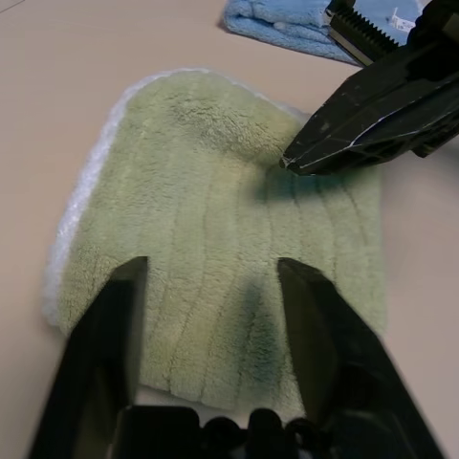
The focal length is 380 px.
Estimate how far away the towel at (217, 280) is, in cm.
16.3
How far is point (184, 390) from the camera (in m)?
0.145
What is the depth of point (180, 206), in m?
0.162
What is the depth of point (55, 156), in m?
0.236
